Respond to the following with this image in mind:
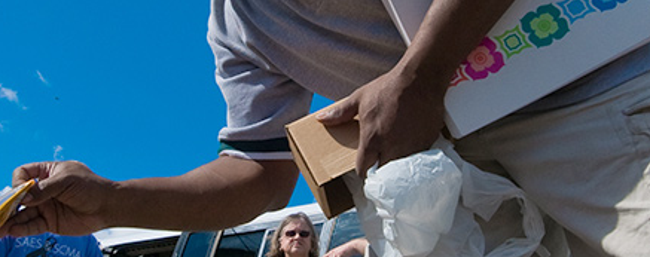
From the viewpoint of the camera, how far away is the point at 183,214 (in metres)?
1.97

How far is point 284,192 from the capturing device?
211cm

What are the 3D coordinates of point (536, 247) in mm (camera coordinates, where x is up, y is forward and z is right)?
(-197, 1649, 350)

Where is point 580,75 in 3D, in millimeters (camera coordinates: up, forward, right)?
(87, 1593, 411)

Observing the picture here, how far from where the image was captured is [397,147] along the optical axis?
1.57m

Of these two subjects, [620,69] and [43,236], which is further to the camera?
[43,236]

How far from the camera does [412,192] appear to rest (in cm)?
150

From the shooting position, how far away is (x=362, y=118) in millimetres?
1592

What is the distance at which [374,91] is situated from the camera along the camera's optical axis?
5.21ft

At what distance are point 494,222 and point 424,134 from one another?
22 cm

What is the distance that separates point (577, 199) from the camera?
1614 mm

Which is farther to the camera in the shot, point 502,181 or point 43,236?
point 43,236

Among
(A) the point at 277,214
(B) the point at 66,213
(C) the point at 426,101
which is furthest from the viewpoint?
(A) the point at 277,214

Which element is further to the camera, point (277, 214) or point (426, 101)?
point (277, 214)

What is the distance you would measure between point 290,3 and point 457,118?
0.44m

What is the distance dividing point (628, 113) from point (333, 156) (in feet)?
1.57

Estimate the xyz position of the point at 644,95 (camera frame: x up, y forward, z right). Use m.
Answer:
(0.05, 1.58, 0.51)

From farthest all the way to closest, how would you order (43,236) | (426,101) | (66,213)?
(43,236) → (66,213) → (426,101)

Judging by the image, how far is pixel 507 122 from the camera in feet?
5.60

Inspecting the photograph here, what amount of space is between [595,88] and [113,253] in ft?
24.7

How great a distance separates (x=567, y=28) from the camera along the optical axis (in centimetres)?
162

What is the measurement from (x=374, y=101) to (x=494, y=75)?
21cm

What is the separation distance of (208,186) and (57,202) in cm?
31
